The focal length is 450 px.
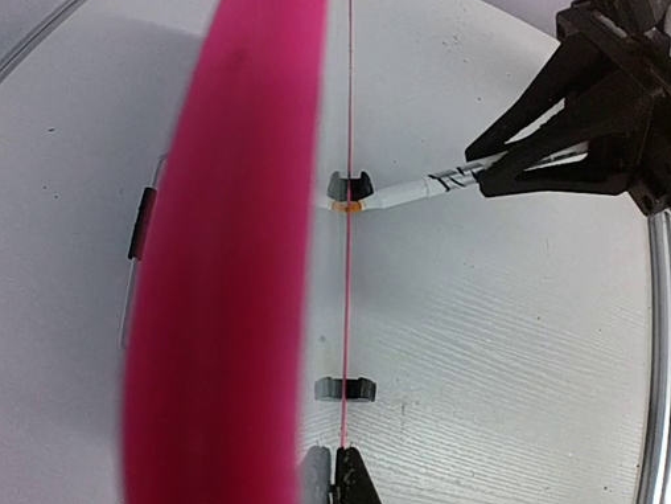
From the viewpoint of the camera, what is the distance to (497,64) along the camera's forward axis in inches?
19.42

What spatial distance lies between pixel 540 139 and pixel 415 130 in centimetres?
25.2

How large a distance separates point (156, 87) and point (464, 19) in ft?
1.306

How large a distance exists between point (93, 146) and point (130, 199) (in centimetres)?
6.6

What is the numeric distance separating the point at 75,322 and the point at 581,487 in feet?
1.340

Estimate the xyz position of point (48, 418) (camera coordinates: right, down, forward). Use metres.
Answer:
(-0.190, 0.113, 0.244)

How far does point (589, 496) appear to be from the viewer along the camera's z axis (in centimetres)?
29.4

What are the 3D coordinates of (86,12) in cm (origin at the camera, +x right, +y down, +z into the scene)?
(-27.7, -26.4, 39.8)

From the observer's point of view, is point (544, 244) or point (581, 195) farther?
point (581, 195)

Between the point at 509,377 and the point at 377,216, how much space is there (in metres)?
0.167

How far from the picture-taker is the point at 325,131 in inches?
15.32

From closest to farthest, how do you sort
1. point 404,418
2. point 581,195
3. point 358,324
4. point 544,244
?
point 404,418, point 358,324, point 544,244, point 581,195

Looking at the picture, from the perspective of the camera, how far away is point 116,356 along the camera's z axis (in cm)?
27.4

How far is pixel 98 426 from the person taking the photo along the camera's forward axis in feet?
0.825

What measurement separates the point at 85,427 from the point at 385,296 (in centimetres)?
23.2

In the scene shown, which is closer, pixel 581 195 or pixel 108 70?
pixel 108 70

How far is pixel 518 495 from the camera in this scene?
0.287m

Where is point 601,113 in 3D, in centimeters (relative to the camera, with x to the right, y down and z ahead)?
(10.8, -5.5, 15.4)

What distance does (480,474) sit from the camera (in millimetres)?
290

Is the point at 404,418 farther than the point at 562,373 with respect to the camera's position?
No

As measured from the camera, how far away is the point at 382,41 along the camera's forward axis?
46.1 centimetres

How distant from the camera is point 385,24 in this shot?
476 mm

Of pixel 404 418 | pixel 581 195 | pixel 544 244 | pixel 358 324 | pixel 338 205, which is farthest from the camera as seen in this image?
pixel 581 195
